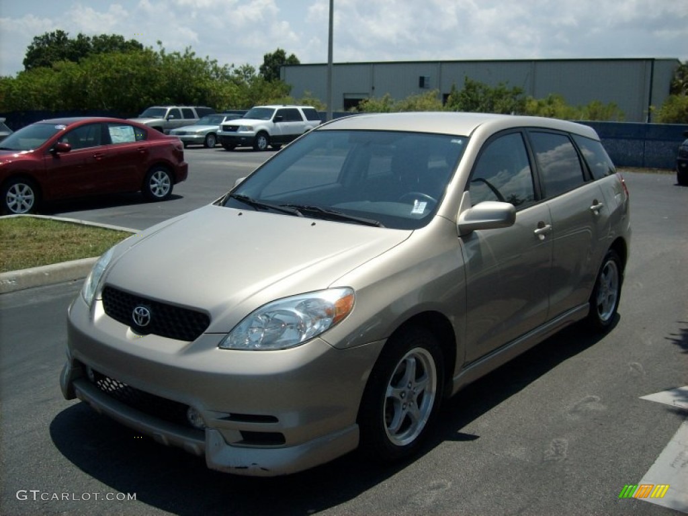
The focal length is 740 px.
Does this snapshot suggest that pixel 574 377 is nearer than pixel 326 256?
No

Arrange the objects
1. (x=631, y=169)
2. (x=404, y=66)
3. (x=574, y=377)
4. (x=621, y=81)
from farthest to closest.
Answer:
(x=404, y=66)
(x=621, y=81)
(x=631, y=169)
(x=574, y=377)

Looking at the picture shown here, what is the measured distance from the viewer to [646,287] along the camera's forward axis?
26.6ft

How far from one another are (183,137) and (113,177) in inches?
795

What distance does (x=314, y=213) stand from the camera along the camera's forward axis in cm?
452

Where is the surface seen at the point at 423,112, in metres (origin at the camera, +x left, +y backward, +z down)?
(-0.60, -5.62, -1.10)

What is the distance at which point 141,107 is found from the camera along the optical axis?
4353 cm

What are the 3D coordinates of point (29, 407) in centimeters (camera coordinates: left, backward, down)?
(194, -457, 92)

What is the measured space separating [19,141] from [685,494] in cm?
1194

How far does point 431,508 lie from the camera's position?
3.51 metres

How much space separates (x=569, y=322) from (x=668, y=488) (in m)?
1.99

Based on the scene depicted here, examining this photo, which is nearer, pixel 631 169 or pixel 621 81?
pixel 631 169

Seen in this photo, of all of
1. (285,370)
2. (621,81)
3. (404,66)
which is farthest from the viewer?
(404,66)

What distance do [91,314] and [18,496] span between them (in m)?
0.95

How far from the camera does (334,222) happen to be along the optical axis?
4.35m

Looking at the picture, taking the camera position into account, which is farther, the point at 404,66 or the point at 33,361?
the point at 404,66

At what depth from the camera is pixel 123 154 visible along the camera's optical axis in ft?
44.2

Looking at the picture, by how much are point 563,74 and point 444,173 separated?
53342 mm

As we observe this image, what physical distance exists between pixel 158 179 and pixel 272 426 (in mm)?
11613

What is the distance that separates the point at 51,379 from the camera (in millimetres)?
5035

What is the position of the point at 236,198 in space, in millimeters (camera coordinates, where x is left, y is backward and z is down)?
(734, -5082, -407)

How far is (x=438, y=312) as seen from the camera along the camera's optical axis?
4023 mm

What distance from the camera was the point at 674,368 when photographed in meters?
5.56
